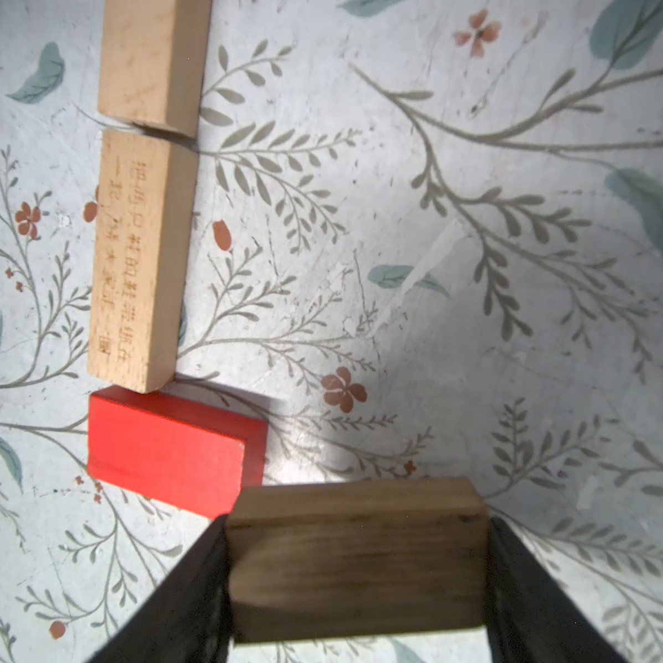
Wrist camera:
Give me the longest visible dimension of the red block at (171, 445).

0.062 m

Of the dark wooden block at (359, 573) and the wooden bars at (138, 258), which one is farther from the camera?

the wooden bars

